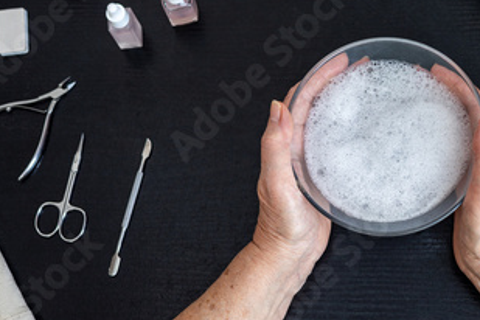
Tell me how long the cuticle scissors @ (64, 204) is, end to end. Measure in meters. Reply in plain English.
0.093 meters or so.
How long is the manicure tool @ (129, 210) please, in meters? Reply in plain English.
It comes to about 0.123 meters.
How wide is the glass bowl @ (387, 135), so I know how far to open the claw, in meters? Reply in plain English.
I'd put it at 0.159 meters.
